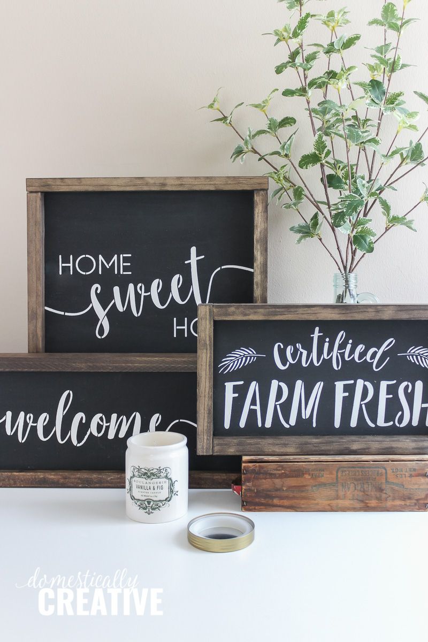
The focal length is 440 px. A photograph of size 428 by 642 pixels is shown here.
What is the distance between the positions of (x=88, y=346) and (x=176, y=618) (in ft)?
1.66

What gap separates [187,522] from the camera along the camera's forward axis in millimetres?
667

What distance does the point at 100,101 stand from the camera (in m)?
0.96

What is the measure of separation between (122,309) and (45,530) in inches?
15.2

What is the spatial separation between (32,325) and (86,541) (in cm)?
40

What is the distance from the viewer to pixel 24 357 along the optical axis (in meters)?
0.78

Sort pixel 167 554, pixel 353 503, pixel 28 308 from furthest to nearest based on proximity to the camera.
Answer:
pixel 28 308 > pixel 353 503 > pixel 167 554

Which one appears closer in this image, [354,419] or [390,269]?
[354,419]

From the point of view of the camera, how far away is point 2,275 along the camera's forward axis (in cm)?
100

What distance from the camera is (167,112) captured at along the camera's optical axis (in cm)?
95

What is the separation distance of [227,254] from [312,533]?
19.1 inches

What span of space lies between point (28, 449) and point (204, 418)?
34 cm

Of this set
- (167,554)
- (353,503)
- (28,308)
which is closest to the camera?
(167,554)

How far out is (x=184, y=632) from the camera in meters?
0.44

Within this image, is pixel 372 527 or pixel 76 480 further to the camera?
pixel 76 480

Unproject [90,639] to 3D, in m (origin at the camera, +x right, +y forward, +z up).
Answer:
(-0.12, 0.43, -0.31)

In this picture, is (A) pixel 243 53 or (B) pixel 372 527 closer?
(B) pixel 372 527

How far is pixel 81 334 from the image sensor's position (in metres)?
0.84

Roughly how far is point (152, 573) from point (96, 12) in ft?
3.50

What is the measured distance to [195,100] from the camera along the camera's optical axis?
3.12ft

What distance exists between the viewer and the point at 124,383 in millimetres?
801

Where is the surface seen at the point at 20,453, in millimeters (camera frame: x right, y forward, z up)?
(-349, 799, -240)

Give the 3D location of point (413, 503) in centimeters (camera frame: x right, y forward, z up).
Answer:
(31, 70, -29)
